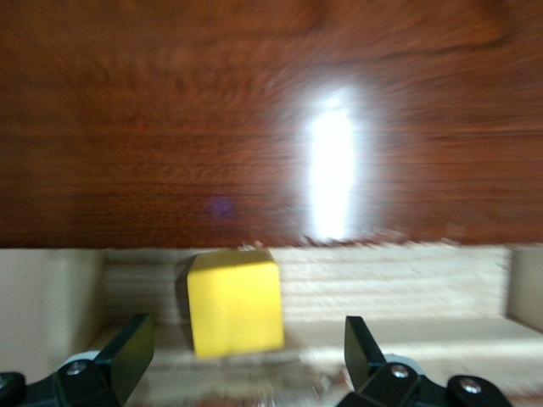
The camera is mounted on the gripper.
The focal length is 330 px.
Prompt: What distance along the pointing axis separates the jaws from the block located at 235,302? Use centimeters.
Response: 2.1 cm

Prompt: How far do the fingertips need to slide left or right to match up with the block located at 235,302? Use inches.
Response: 0.4 in left

